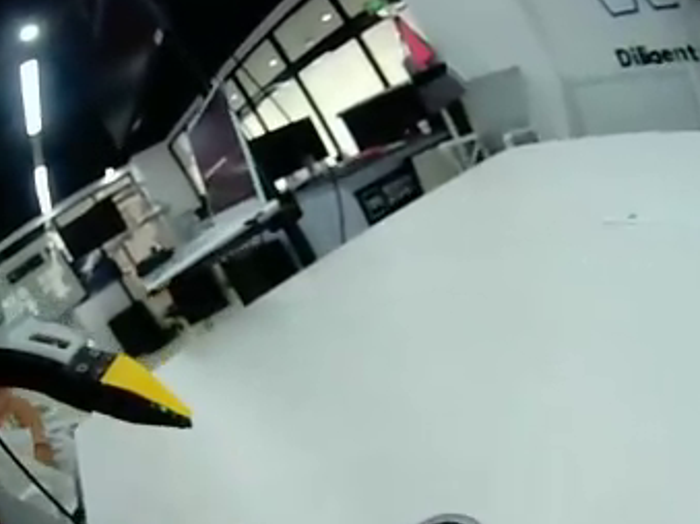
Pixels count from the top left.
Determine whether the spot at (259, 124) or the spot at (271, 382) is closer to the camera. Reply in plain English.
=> Looking at the spot at (259, 124) and the spot at (271, 382), what sits nearer the lens is the spot at (271, 382).
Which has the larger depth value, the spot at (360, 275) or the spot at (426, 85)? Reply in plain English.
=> Of the two, the spot at (360, 275) and the spot at (426, 85), the farther is the spot at (426, 85).
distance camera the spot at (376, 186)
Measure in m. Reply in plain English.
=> The image puts the spot at (376, 186) at a depth of 2.2 metres.
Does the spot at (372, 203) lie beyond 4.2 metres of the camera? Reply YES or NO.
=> NO.
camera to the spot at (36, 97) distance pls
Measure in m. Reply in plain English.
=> The camera's distance to the spot at (36, 97) comes out to 2.3 metres.
